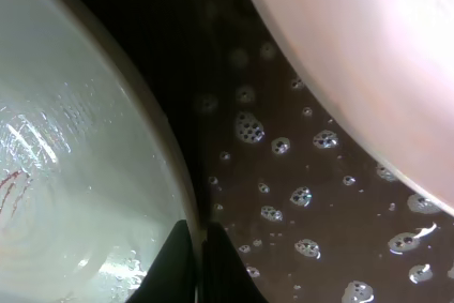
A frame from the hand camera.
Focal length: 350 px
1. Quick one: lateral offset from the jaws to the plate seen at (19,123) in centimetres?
left: 5.3
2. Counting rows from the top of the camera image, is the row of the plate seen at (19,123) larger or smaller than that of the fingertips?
smaller
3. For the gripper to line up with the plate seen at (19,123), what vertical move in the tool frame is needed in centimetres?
up: 2.5
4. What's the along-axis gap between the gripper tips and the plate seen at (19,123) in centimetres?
2.0
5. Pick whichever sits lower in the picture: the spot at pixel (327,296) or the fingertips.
the spot at pixel (327,296)
